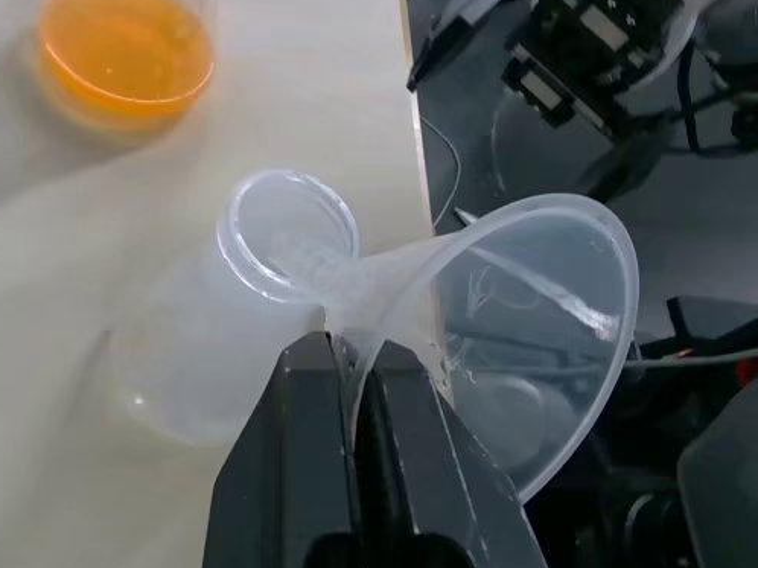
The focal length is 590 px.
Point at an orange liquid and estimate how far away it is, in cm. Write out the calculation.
Position in the image: (159, 54)
Edge pixels: (40, 24), (209, 80)
Span in the image = √((209 − 40)² + (80 − 24)²) = 178 px
Actual span ≈ 9.7 cm
Distance = focal length × actual span / span in the image = 590 × 9.7 / 178 = 32.2 cm
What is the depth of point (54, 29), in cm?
32.5
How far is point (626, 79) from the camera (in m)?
0.249
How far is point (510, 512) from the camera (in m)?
0.061
